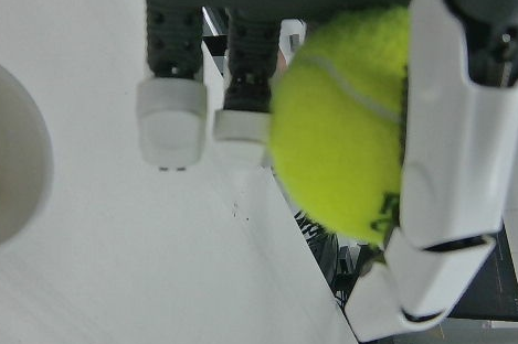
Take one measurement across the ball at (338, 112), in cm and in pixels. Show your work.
True size ≈ 5.0 cm
Edge pixels: (331, 231), (344, 14)
Size in the image = √((344 - 331)² + (231 - 14)²) = 217 px
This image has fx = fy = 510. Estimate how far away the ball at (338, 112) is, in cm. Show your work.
Depth = focal length × true size / size in the image = 510 × 5.0 / 217 = 11.8 cm
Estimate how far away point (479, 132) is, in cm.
8.1
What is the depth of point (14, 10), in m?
0.364
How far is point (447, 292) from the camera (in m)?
0.101
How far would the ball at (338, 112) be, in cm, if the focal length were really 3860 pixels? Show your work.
Depth = focal length × true size / size in the image = 3860 × 5.0 / 217 = 88.9 cm
